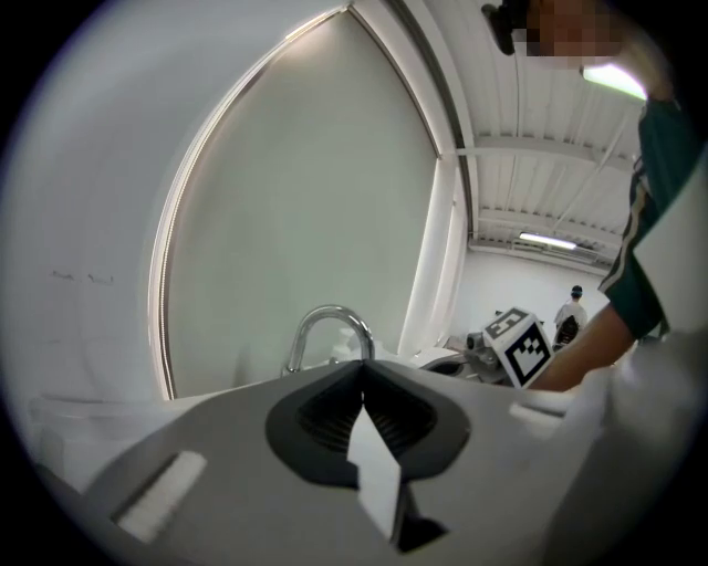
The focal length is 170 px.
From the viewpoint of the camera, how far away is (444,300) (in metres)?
2.123

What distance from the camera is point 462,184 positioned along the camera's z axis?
184.2 cm

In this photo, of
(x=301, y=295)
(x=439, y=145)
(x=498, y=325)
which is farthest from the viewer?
(x=439, y=145)

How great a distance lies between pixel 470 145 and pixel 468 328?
3768mm

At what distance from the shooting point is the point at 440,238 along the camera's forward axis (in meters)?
1.416

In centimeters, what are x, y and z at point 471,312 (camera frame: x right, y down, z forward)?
(280.5, 75.3, 353.5)

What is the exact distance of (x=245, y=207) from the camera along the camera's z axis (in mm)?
343

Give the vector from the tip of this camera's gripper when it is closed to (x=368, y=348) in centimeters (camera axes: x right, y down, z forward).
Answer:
(1.3, 5.3, 14.2)

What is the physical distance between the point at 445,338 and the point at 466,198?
230.0 centimetres

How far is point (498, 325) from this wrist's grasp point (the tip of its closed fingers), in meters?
0.190

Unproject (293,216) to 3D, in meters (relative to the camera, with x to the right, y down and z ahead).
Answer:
(-0.181, -0.191, 0.452)

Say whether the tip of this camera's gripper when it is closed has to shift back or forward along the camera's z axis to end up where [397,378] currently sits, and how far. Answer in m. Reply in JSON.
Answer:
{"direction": "back", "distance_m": 0.030}

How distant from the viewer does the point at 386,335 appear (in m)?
1.170

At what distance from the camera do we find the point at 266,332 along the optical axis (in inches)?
17.56

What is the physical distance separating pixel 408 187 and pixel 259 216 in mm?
1015

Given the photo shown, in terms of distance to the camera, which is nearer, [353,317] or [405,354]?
[353,317]

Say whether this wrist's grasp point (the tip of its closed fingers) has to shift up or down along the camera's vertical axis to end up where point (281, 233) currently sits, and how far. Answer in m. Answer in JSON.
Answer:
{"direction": "up", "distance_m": 0.187}

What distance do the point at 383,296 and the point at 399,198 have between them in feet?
2.050

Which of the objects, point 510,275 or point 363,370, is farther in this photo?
point 510,275

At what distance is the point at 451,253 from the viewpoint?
2.167 meters

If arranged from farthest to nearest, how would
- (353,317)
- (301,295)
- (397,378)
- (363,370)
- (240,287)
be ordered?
(301,295) > (240,287) > (353,317) > (363,370) > (397,378)

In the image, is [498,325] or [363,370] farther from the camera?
[498,325]

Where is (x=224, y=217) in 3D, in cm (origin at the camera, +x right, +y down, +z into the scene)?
(-30.2, -14.7, 31.0)

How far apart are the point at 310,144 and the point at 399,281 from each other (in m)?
0.986

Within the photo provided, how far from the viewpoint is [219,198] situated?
29.2cm

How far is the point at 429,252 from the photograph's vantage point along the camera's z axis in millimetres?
1444

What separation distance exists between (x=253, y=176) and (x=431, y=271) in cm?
144.7
